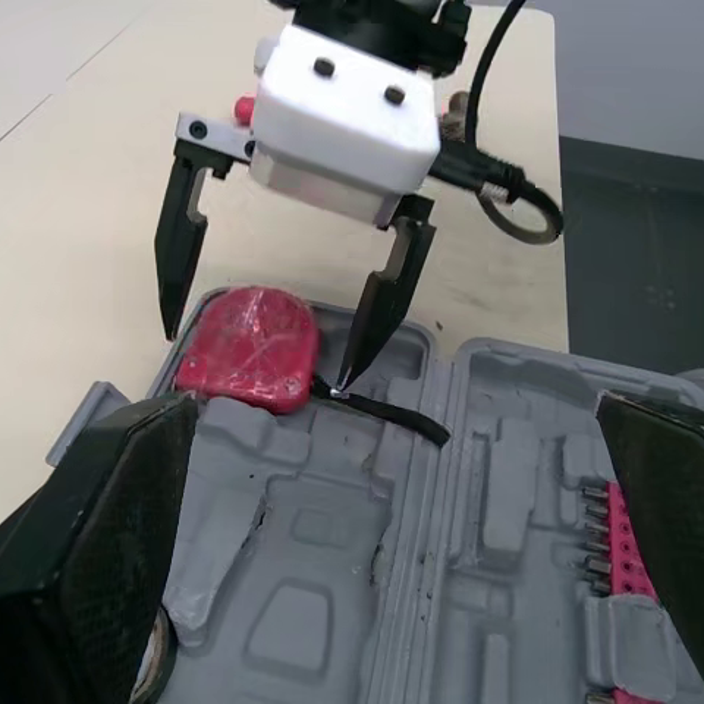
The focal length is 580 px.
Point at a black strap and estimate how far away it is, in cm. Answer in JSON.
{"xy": [390, 415], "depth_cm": 25.0}
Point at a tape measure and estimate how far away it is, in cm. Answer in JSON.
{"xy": [244, 341], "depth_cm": 26.6}
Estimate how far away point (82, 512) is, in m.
0.061
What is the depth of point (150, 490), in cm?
7.6
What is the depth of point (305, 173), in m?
0.176
